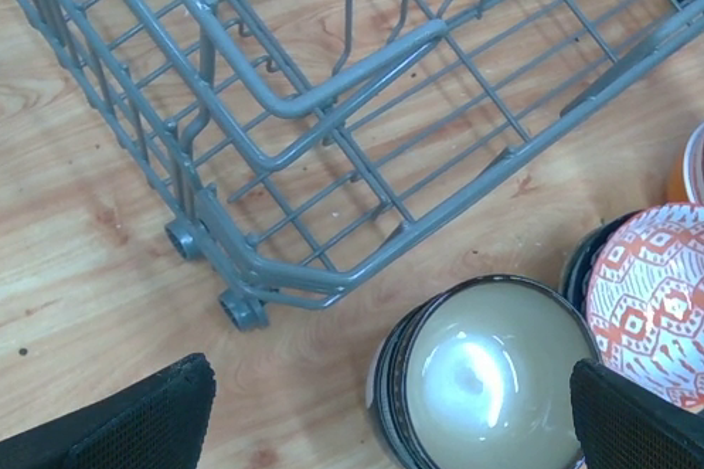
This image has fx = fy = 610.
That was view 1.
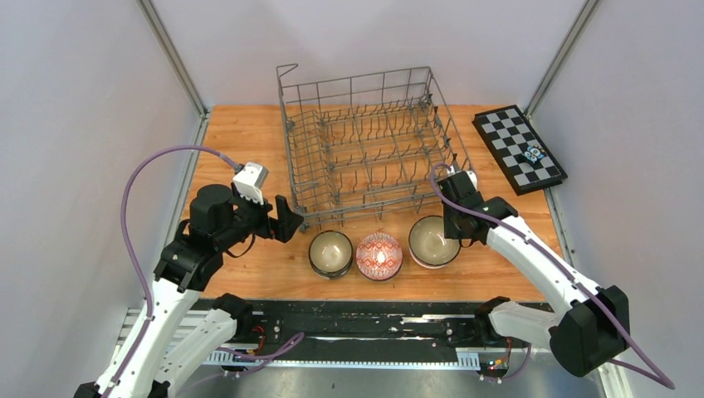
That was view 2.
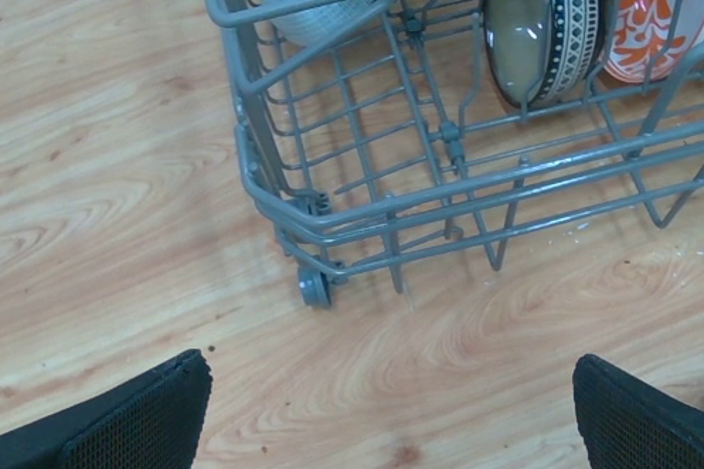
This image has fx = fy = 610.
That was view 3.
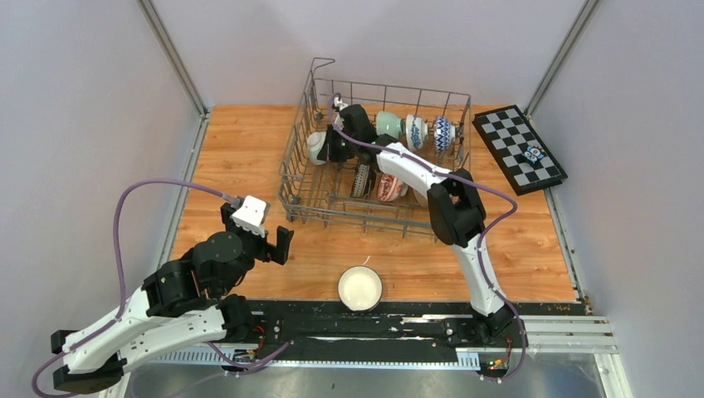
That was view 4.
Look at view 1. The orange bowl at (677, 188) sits 36.0cm from the gripper's fingertips.
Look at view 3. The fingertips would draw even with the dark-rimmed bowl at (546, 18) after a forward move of 27.3cm.
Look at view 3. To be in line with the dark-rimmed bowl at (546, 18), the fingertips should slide 8.7cm to the right.
